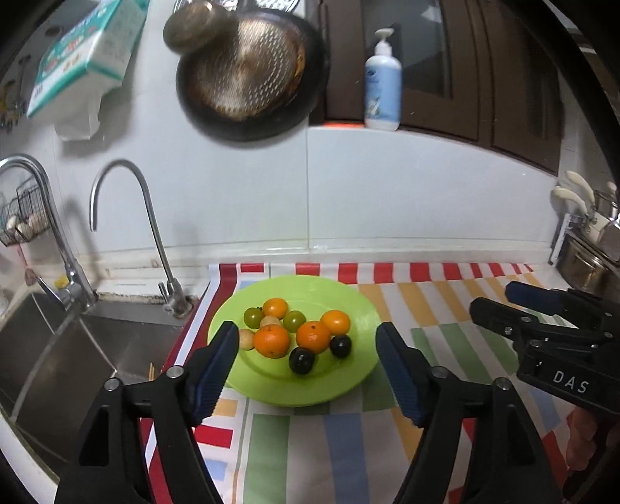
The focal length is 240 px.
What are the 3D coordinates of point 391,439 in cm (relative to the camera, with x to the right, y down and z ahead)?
(8.0, 16.6, 17.0)

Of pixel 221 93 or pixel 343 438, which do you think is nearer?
pixel 343 438

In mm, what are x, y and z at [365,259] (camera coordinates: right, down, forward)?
(100, -7, 404)

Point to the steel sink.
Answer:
[77, 349]

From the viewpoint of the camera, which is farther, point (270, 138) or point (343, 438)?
point (270, 138)

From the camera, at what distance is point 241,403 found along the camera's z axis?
0.210 metres

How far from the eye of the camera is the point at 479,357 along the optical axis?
0.777 ft

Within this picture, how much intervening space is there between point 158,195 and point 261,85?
0.253 meters

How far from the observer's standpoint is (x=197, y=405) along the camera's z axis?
0.062 meters

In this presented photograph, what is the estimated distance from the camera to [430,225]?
0.392 meters

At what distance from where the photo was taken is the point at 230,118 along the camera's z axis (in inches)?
10.39

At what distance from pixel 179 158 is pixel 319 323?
32.6cm

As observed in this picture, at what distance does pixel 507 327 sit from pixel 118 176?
54.7cm

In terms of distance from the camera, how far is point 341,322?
279 millimetres

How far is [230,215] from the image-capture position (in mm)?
374

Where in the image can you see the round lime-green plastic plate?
(348, 310)

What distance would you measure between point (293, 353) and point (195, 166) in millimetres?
310

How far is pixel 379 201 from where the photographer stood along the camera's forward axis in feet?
1.214
